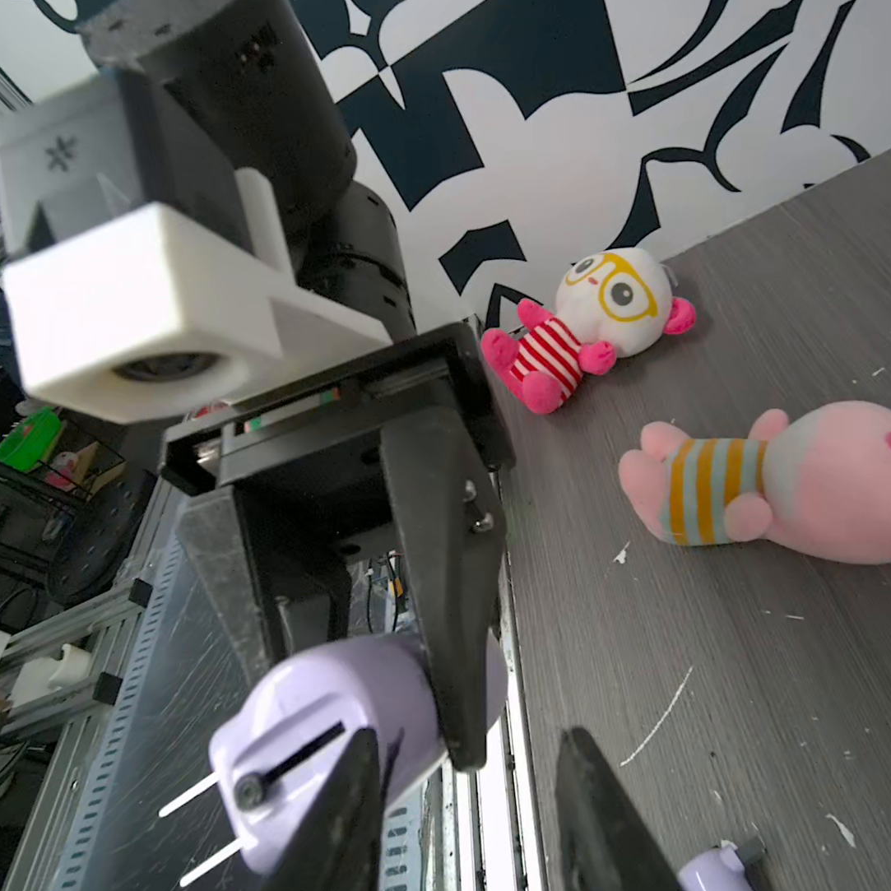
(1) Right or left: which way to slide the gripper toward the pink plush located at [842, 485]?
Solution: To grasp the pink plush located at [842, 485], the jaws have to slide right.
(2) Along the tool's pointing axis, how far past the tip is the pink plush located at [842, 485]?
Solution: In the gripper's forward direction, the gap from the tips to the pink plush located at [842, 485] measures 21.6 cm.
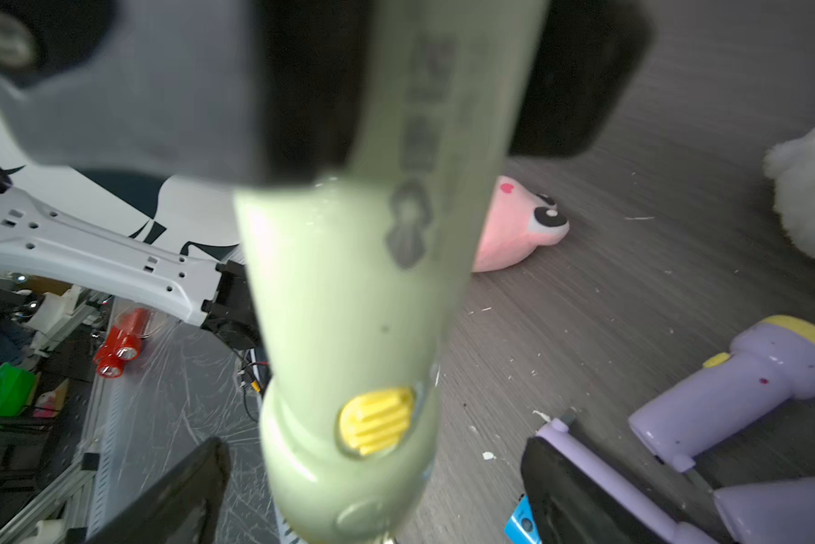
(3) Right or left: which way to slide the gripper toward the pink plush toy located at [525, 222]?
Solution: To grasp the pink plush toy located at [525, 222], the jaws have to slide right.
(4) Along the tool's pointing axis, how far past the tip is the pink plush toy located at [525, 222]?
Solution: In the gripper's forward direction, the gap from the tips to the pink plush toy located at [525, 222] measures 21.8 cm.
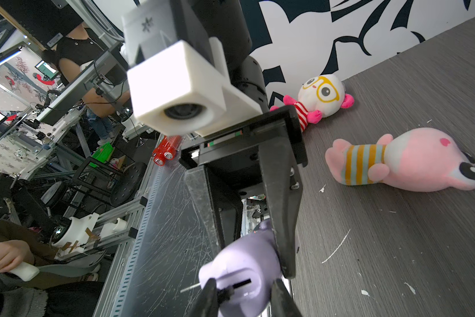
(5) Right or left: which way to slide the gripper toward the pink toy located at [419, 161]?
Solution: To grasp the pink toy located at [419, 161], the jaws have to slide right.
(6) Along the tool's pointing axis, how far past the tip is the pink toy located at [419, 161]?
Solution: In the gripper's forward direction, the gap from the tips to the pink toy located at [419, 161] measures 20.7 cm.
